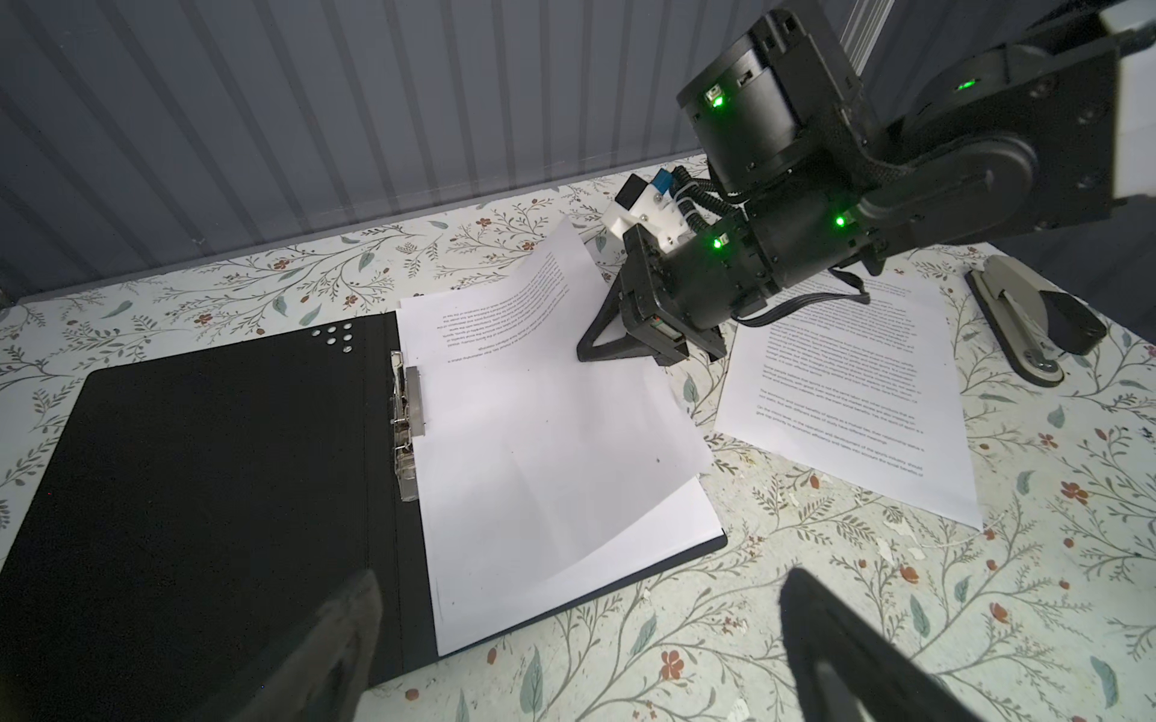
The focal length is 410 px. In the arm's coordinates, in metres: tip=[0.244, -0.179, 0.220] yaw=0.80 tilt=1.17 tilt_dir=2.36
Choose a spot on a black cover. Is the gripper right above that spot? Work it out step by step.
Black cover: pixel (214, 502)
Going straight down, the gripper lands at: (569, 679)
Gap right in the image ≈ -0.270 m
Gap up in the image ≈ 0.103 m
Image right, in the arm's axes = (cos(yaw), sin(yaw)) = (cos(0.80), sin(0.80)) = (0.697, 0.717)
Image up, in the arm's axes = (-sin(yaw), cos(yaw)) = (-0.717, 0.697)
Move = gap right × image right + gap up × image up = -0.270 × (0.697, 0.717) + 0.103 × (-0.717, 0.697) = (-0.262, -0.122) m
New position = tip + move = (0.244, -0.179) + (-0.262, -0.122) = (-0.018, -0.301) m
Distance to move = √((-0.262)² + (-0.122)²) = 0.289 m
Lined up (within 0.02 m)? 0.289 ≥ 0.02, so no
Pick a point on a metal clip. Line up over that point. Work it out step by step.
Metal clip: pixel (407, 379)
Going straight down, the gripper lands at: (569, 679)
Gap right in the image ≈ -0.144 m
Gap up in the image ≈ 0.200 m
Image right, in the arm's axes = (cos(yaw), sin(yaw)) = (cos(0.80), sin(0.80)) = (0.697, 0.717)
Image up, in the arm's axes = (-sin(yaw), cos(yaw)) = (-0.717, 0.697)
Move = gap right × image right + gap up × image up = -0.144 × (0.697, 0.717) + 0.200 × (-0.717, 0.697) = (-0.244, 0.036) m
New position = tip + move = (0.244, -0.179) + (-0.244, 0.036) = (0.000, -0.143) m
Distance to move = √((-0.244)² + 0.036²) = 0.247 m
Lined up already (within 0.02 m)? 0.247 ≥ 0.02, so no
